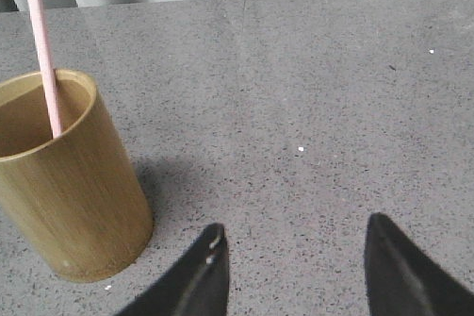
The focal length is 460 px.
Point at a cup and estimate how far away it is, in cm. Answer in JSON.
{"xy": [68, 189], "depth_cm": 26.7}
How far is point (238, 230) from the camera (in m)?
0.354
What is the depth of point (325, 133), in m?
0.428
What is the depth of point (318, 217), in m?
0.359
